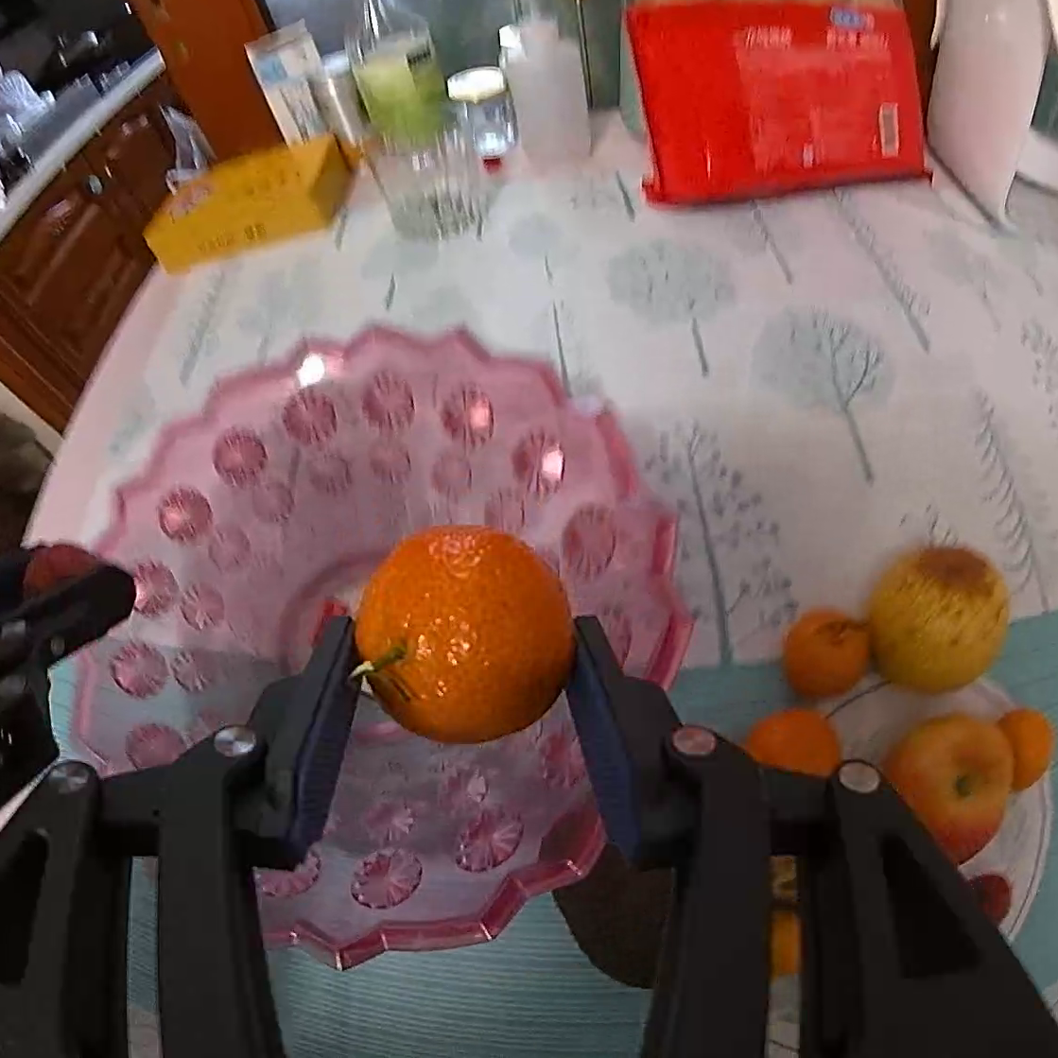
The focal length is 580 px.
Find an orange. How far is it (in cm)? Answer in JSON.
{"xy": [461, 624], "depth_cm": 9.8}
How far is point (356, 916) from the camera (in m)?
0.158
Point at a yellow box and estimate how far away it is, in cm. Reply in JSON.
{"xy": [247, 201], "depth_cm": 43.3}
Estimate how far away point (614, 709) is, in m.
0.085
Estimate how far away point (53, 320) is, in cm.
104.9
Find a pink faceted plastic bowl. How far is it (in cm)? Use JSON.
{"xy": [268, 505], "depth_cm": 29.7}
